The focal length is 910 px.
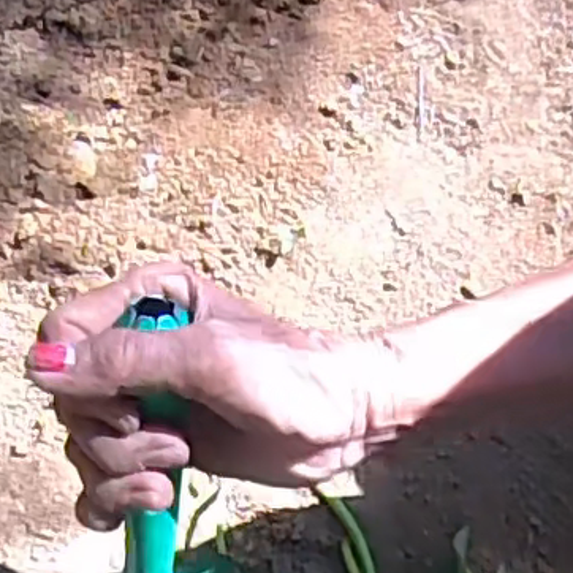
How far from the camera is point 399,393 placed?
0.967ft

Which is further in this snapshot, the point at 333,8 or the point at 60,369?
the point at 333,8

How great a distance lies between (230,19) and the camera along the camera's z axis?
2.128 feet

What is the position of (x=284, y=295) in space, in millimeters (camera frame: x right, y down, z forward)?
(-2, 5, 545)

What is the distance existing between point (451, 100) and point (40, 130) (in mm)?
279

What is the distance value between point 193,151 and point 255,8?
0.134 metres

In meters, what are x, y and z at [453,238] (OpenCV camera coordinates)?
(0.102, -0.031, 0.585)

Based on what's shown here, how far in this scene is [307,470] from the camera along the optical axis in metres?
0.301

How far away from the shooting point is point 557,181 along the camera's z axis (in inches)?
24.00

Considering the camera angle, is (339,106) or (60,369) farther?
(339,106)

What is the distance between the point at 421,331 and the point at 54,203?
12.37 inches

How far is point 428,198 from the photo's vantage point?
0.596 m

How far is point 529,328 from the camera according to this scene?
29.9 centimetres

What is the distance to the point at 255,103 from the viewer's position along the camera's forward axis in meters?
0.611

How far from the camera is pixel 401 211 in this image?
585 millimetres

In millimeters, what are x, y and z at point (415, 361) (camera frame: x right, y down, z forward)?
(40, 23, 296)

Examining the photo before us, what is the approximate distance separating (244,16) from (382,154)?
0.481 ft

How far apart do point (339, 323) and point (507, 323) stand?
249mm

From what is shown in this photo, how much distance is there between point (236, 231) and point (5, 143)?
0.158 m

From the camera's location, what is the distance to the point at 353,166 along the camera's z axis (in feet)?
1.963
